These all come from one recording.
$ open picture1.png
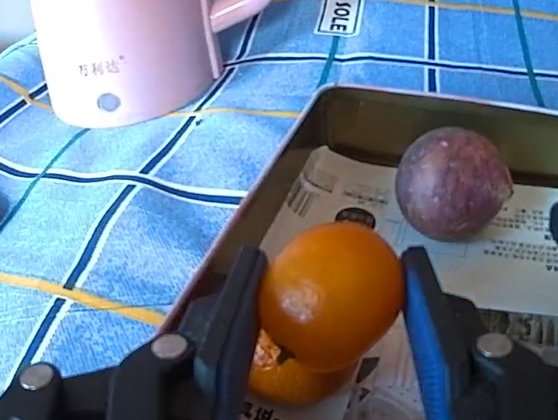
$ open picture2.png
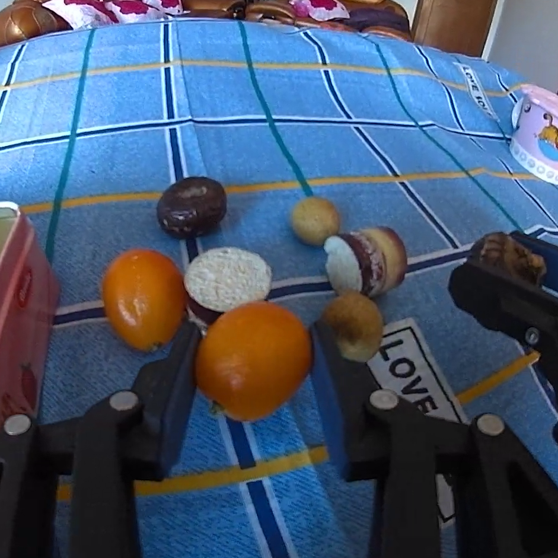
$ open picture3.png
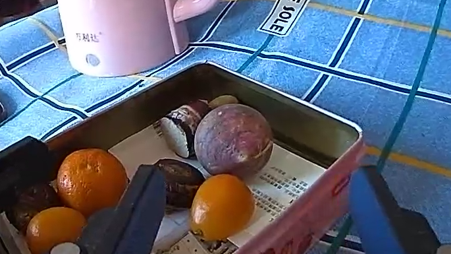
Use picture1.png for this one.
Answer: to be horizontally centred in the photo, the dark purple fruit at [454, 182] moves left.
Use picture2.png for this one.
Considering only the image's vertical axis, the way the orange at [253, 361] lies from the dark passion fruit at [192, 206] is down.
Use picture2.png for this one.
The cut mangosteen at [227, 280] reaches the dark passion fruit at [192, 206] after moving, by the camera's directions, 0.021m left, 0.032m up and 0.041m forward.
